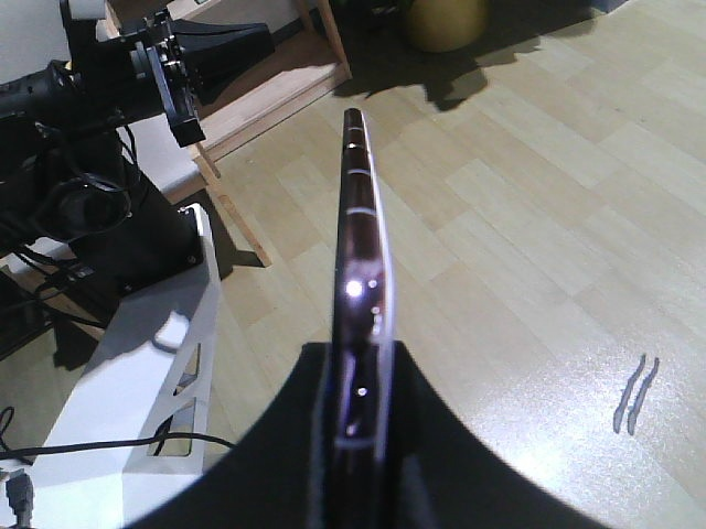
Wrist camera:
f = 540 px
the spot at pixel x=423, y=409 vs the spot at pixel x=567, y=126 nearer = spot at pixel x=423, y=409
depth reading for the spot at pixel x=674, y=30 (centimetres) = 165
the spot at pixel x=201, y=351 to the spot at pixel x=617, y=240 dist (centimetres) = 107
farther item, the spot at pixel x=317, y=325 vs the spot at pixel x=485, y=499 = spot at pixel x=317, y=325
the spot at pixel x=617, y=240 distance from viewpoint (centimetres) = 130
